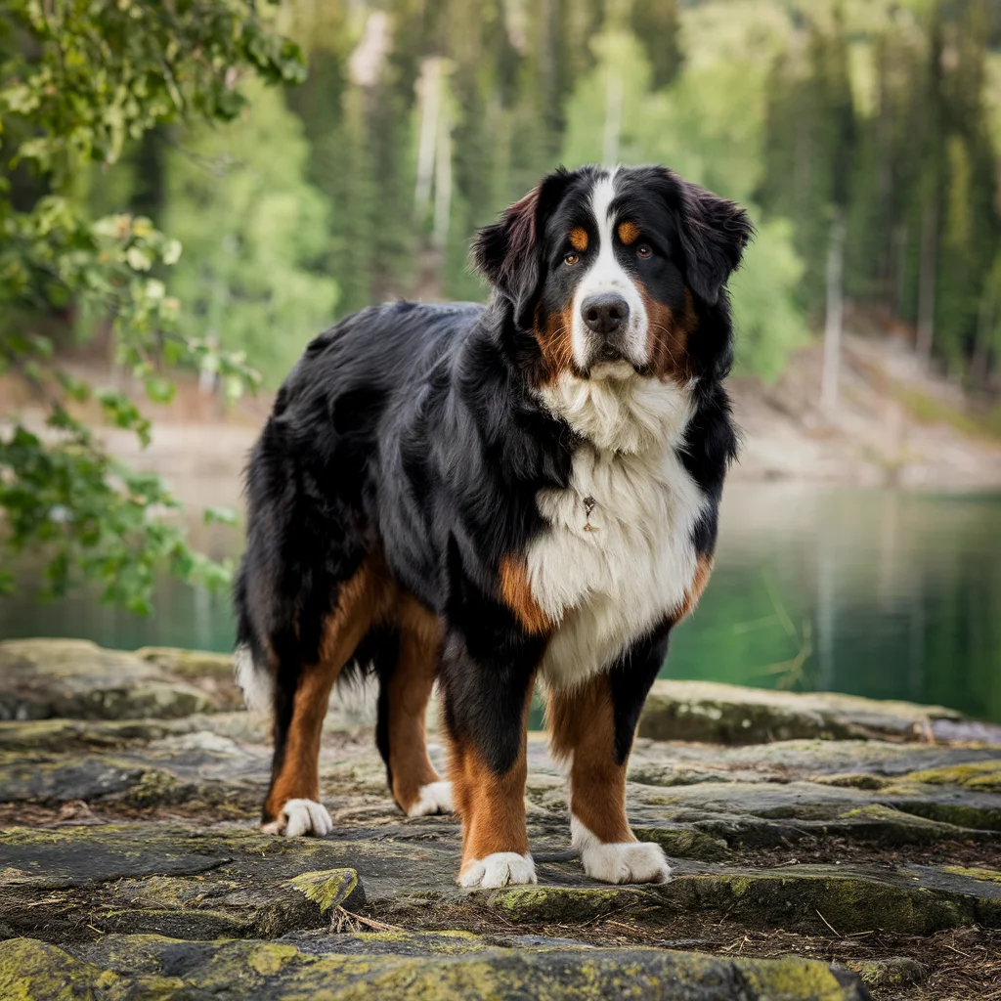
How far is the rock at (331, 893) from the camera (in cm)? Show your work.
Edge pixels: (290, 885), (359, 877)
Actual size ≈ 15.6 cm
Apparent size = √((359 − 290)² + (885 − 877)²) = 69 px
Focal length ≈ 1280 px
Depth = focal length × actual size ÷ apparent size = 1280 × 15.6 ÷ 69 = 289.4 cm
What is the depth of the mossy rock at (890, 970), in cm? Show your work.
Edge pixels: (854, 972), (924, 967)
Actual size ≈ 14.8 cm
Apparent size = √((924 − 854)² + (972 − 967)²) = 70 px
Depth = focal length × actual size ÷ apparent size = 1280 × 14.8 ÷ 70 = 270.6 cm
